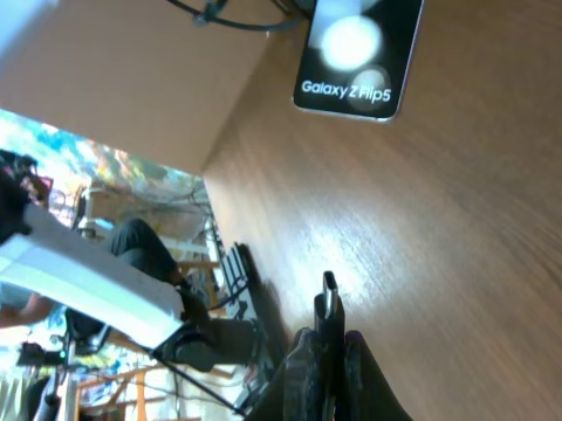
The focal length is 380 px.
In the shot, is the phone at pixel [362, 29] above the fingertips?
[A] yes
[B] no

A

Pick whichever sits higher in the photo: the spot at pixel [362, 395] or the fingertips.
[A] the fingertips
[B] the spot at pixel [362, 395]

A

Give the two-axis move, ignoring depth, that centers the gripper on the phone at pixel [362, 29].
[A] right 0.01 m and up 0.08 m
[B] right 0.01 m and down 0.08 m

A

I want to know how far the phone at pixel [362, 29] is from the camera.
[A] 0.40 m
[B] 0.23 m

B

